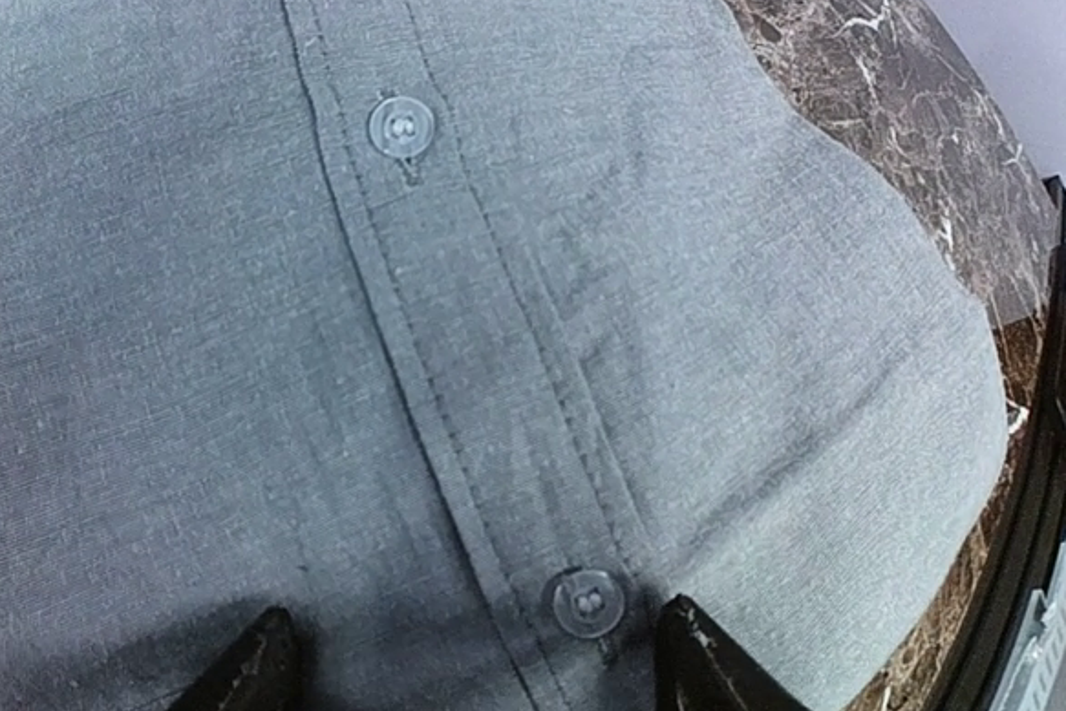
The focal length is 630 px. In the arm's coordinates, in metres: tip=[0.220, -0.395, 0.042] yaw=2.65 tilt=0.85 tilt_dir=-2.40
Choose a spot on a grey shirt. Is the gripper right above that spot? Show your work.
Grey shirt: at (234, 360)
Where the gripper would land: (480, 636)
Error right in the image: about -0.041 m
Error up in the image: about 0.044 m
Image right, in the arm's axes = (cos(yaw), sin(yaw)) = (cos(2.65), sin(2.65)) = (-0.882, 0.472)
Image up, in the arm's axes = (-sin(yaw), cos(yaw)) = (-0.472, -0.882)
Move = error right * image right + error up * image up = -0.041 * (-0.882, 0.472) + 0.044 * (-0.472, -0.882) = (0.015, -0.058) m
New position = tip + move = (0.220, -0.395) + (0.015, -0.058) = (0.235, -0.453) m
Length of the move = sqrt(0.015^2 + (-0.058)^2) = 0.060 m
Lined up (within 0.02 m)? 0.060 >= 0.02, so no
